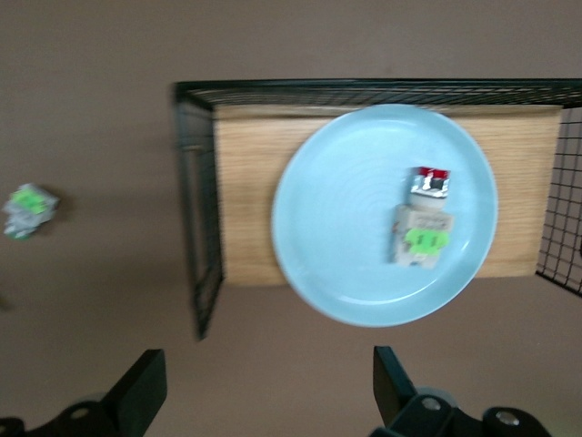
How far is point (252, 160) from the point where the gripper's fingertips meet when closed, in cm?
16.2

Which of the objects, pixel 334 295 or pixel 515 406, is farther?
pixel 515 406

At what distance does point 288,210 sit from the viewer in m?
0.286

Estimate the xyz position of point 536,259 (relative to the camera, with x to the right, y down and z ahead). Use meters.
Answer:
(0.221, 0.033, 0.319)

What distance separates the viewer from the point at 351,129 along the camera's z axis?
0.903ft

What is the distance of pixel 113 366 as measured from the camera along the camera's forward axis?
1.651 feet

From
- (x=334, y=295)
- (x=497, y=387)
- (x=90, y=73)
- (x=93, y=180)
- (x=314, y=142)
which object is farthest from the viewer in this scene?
(x=497, y=387)

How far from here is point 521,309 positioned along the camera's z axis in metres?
0.517

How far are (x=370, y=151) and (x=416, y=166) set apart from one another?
0.137 feet

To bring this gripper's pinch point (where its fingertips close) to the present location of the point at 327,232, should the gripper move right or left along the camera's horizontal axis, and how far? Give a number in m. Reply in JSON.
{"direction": "right", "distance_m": 0.039}

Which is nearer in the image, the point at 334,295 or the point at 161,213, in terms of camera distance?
the point at 334,295

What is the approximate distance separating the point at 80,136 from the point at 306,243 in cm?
32.1

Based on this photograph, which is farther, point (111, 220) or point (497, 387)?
point (497, 387)

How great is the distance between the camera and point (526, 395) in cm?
55.5

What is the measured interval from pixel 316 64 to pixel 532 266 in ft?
1.032

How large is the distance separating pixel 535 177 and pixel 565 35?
260mm

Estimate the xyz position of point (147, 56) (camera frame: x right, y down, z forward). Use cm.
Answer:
(-17.0, -19.3, 40.7)

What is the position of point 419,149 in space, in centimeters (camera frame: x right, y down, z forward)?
(10.3, -5.9, 28.7)

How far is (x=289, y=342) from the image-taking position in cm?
50.9

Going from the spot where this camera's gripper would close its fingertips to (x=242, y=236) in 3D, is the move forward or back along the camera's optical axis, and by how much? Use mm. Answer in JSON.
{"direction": "forward", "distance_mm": 135}

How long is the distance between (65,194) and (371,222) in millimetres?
381

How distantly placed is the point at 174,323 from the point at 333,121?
1.217 feet

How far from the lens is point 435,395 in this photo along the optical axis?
0.107 m

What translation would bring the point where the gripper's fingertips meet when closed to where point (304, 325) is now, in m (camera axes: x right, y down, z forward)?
(0.025, 0.085, 0.340)

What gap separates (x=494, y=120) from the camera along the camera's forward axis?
284mm

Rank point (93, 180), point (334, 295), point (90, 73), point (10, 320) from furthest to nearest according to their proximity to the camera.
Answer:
1. point (10, 320)
2. point (93, 180)
3. point (90, 73)
4. point (334, 295)

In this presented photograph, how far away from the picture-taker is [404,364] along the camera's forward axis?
1.737 ft
